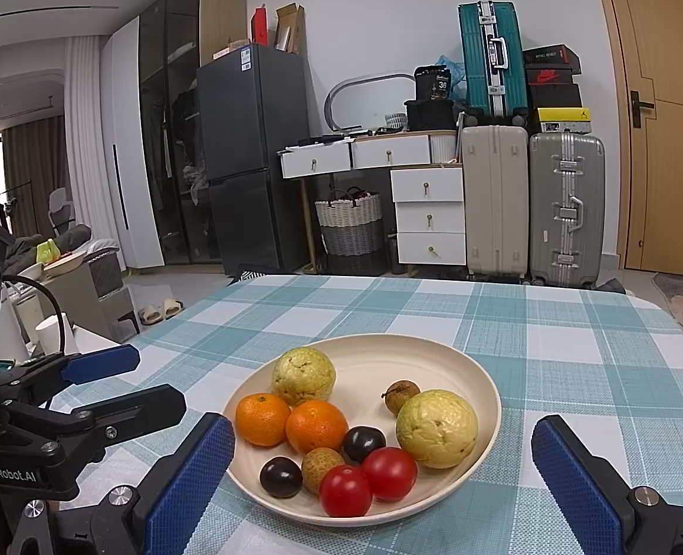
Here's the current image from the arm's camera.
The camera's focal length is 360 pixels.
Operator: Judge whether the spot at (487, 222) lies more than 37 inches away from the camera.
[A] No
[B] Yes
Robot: [B] Yes
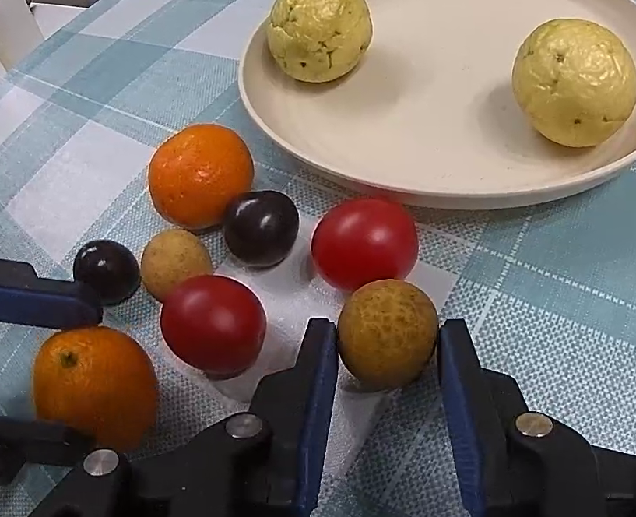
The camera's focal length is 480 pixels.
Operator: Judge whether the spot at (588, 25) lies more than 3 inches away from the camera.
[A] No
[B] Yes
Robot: [B] Yes
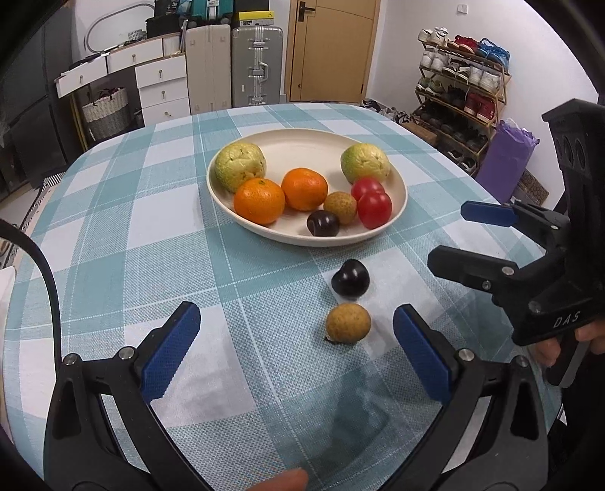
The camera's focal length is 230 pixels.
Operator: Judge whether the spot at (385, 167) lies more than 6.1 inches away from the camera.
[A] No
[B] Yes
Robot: [B] Yes
